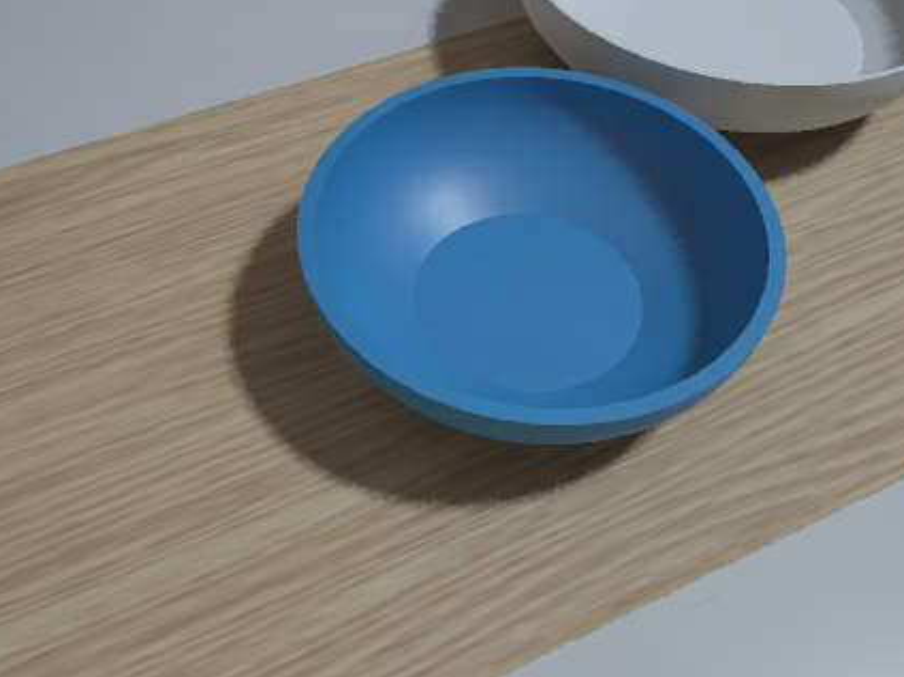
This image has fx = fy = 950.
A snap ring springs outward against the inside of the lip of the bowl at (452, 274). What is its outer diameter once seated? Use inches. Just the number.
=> 4.4
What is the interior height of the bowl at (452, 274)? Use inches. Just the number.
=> 1.2
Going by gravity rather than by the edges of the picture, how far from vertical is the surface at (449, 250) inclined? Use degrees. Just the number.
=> 89
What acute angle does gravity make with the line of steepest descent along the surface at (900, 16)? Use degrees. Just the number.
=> 50
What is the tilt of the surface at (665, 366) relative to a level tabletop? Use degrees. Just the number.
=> 35
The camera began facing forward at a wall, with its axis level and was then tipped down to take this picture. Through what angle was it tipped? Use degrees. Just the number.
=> 53
